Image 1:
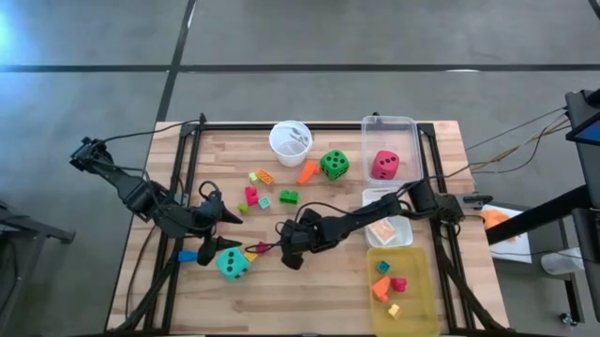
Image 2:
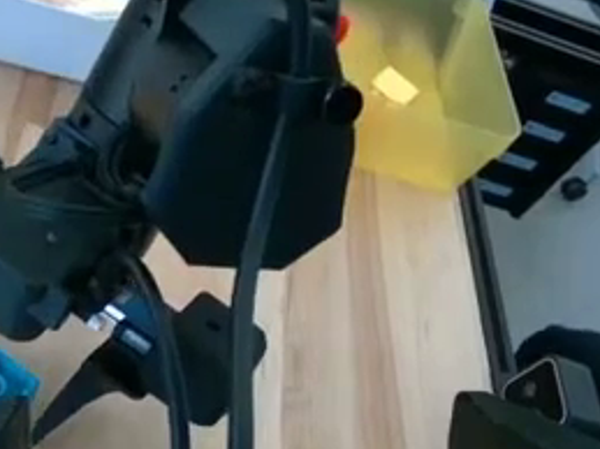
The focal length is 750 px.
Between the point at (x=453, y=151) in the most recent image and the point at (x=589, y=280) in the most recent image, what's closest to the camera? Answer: The point at (x=453, y=151) in the most recent image is the nearer one.
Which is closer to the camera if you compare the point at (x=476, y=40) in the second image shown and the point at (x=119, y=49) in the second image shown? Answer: That would be the point at (x=119, y=49) in the second image shown.
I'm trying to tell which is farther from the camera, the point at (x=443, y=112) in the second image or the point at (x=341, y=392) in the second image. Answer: The point at (x=443, y=112) in the second image is the farther one.
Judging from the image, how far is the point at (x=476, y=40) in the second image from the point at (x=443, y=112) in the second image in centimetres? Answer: That's roughly 6.0 centimeters.
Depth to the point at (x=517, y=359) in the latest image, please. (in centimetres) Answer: Close to 52.1 centimeters.
